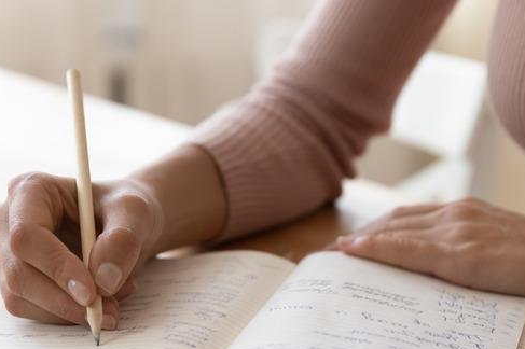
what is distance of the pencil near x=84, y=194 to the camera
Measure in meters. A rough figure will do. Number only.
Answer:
0.66
